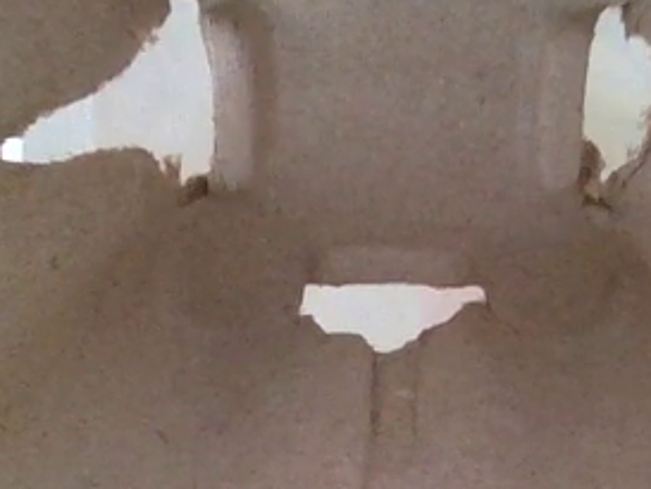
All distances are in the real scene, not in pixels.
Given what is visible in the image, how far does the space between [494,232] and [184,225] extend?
3.3cm

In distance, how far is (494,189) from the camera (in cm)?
9.7

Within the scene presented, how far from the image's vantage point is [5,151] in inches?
3.42

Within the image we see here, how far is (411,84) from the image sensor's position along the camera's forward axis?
9.4 centimetres

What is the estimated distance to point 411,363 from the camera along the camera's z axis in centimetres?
9.7

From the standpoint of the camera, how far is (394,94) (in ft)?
0.310

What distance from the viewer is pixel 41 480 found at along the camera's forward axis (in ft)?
0.292

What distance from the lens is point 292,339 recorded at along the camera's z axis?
101 mm

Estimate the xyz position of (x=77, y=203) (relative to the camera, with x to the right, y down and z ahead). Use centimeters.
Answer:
(-2.3, -0.4, 9.0)

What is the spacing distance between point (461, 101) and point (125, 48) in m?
0.033

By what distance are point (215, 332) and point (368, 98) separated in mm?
30

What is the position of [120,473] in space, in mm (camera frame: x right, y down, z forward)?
(-20, 23, 92)

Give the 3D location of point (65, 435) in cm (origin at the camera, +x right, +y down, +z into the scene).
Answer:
(-2.5, 1.9, 9.1)

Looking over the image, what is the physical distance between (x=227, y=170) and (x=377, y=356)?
0.98 inches

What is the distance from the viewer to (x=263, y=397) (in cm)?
9.8

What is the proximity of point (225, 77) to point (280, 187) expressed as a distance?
0.012 meters

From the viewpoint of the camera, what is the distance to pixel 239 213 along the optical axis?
0.329 ft
